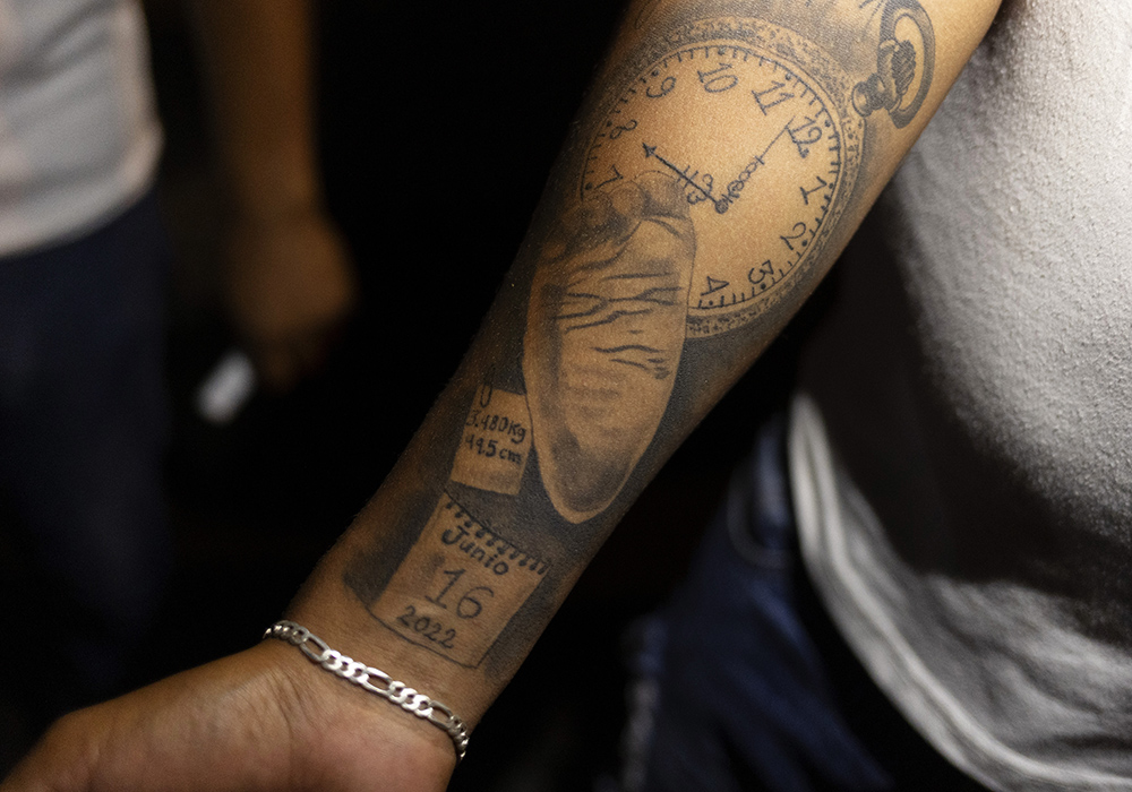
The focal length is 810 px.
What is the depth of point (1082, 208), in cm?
21.3
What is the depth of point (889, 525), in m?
0.308
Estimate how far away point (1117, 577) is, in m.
0.234
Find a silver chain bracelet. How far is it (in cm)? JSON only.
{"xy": [366, 681], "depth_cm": 22.8}
